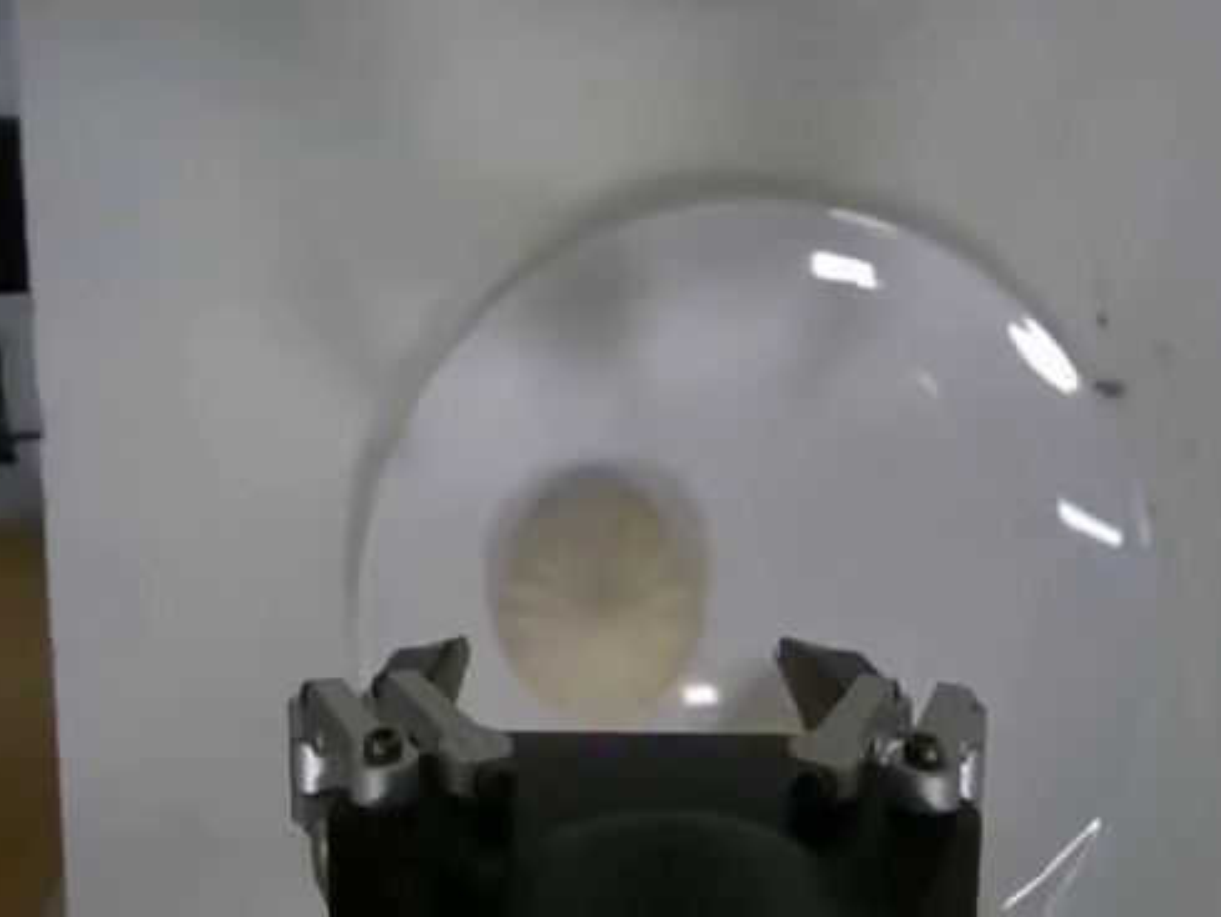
To pick up the baozi near [599, 584], how wide is it across (cm)? Format: JSON
=> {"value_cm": 8.5}
So how far away from us is the baozi near [599, 584] in this picture (cm)? Format: JSON
=> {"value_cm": 31.9}
